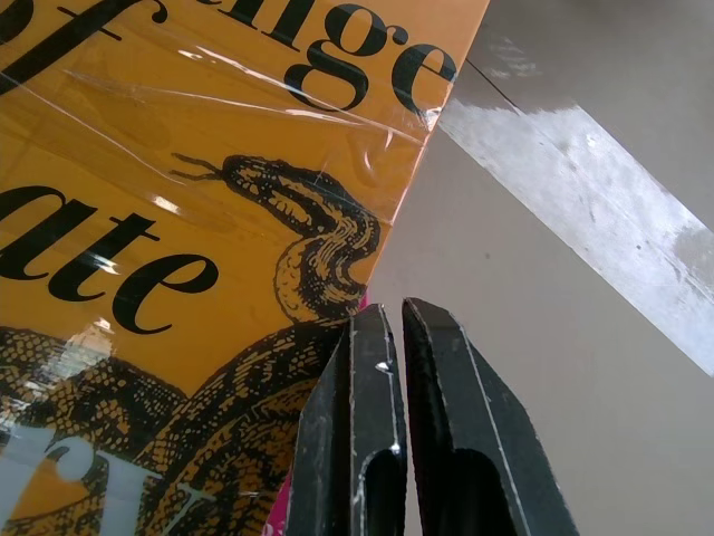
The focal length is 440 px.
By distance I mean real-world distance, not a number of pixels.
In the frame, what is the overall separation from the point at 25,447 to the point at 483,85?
0.639ft

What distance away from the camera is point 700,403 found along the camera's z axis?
0.608ft

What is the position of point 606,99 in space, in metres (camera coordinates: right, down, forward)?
(0.120, -0.079, 0.204)

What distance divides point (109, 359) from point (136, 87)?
2.36 inches

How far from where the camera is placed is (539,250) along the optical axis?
0.18 m

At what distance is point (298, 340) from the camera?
0.311ft

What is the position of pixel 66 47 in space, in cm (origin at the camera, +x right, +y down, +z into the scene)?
(-6.3, -4.9, 9.7)

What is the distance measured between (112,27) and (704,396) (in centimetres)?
24.9

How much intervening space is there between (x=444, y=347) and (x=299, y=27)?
86 millimetres

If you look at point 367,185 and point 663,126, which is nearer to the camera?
point 367,185

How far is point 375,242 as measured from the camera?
104 millimetres

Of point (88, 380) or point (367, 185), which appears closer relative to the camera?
point (88, 380)

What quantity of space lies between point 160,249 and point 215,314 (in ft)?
0.06

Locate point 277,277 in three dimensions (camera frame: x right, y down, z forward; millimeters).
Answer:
(-16, 2, 97)

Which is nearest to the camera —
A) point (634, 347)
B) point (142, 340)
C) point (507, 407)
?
point (507, 407)

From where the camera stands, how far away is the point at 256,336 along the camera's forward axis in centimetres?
9.4

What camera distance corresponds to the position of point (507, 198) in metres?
0.18

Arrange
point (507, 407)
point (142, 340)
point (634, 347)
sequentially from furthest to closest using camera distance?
point (634, 347) → point (142, 340) → point (507, 407)

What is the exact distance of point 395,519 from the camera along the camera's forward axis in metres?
0.06

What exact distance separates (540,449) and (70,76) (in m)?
0.12

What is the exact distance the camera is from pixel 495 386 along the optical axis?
70mm

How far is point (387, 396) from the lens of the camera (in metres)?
0.07

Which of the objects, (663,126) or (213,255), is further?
(663,126)
